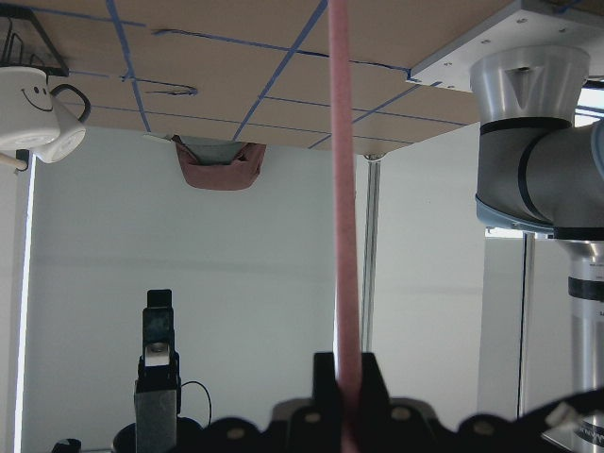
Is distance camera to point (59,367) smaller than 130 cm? no
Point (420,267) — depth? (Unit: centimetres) 278.7 cm
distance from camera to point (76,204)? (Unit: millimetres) 2341 mm
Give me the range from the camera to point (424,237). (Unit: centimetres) 278.8 cm
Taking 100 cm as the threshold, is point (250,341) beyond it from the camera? yes
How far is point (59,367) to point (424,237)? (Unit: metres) 2.224 m
